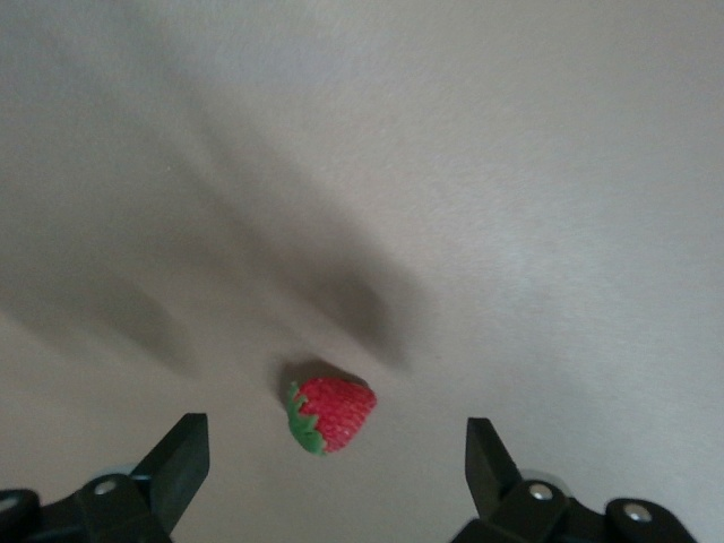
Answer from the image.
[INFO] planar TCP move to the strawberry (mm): left 4, up 10
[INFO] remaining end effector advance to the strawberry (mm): 7
